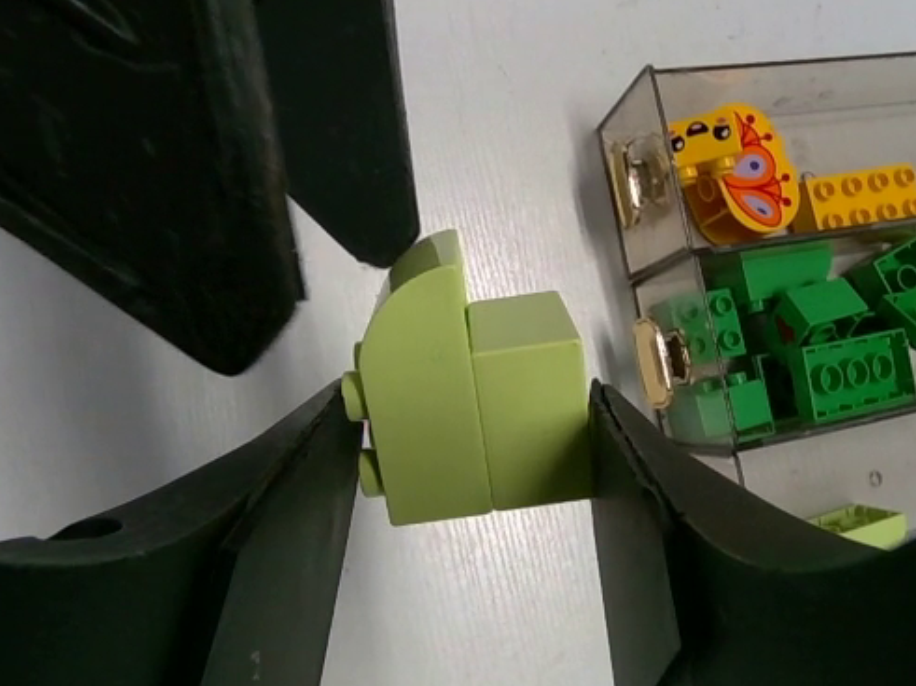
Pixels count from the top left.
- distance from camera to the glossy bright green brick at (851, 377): 0.320 metres
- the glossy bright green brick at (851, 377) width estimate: 0.033 metres
